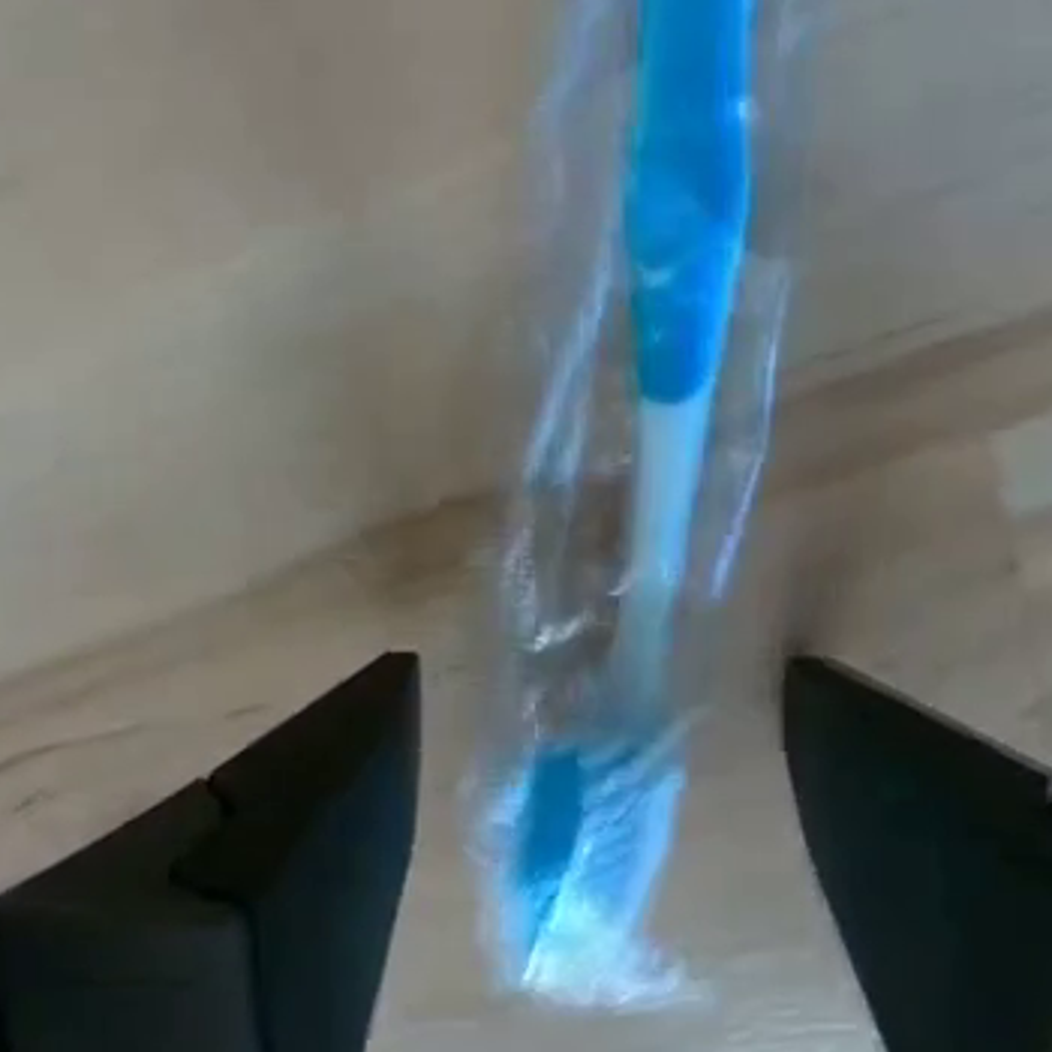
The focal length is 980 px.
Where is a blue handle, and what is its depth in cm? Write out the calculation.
Location: (686, 208)
Edge pixels: (626, 191), (749, 193)
Apparent span = √((749 − 626)² + (193 − 191)²) = 123 px
Real span ≈ 1.2 cm
Distance = focal length × real span / apparent span = 980 × 1.2 / 123 = 9.6 cm
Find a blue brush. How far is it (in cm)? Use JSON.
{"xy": [599, 792], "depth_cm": 10.7}
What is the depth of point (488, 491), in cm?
11.2
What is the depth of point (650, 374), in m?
0.102
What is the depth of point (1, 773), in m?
0.137
